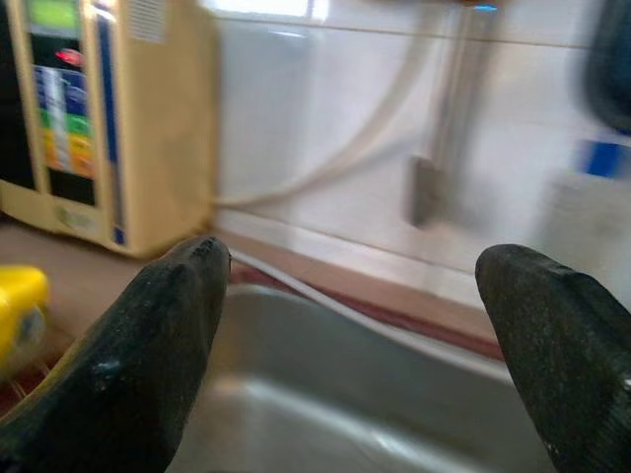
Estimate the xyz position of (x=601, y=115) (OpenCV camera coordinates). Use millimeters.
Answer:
(258, -103, 348)

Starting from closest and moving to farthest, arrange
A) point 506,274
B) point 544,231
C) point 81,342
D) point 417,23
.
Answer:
point 81,342 → point 506,274 → point 544,231 → point 417,23

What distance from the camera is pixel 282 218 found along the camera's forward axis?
1.723 ft

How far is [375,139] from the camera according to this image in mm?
444

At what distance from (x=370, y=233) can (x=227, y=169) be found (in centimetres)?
21.4

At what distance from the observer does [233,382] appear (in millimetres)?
478

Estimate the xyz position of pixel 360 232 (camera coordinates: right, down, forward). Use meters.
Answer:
(0.058, 0.002, 0.487)

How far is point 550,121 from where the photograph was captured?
37.5 cm

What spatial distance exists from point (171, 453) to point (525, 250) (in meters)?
0.09

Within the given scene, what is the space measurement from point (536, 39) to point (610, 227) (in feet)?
0.61

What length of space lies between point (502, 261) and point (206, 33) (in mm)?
459

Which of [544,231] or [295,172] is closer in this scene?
[544,231]

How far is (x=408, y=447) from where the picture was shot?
16.84 inches

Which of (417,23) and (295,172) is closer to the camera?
(417,23)

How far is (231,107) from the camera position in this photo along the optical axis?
0.51 meters

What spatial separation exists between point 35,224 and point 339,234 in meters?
0.36

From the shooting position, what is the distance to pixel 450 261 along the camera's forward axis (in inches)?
17.81

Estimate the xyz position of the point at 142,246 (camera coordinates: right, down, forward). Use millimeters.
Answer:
(-184, 17, 422)

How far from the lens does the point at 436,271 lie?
1.515 ft

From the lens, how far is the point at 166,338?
2.54 inches

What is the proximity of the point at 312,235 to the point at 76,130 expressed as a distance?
0.936 ft

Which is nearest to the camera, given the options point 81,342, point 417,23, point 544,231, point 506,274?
point 81,342
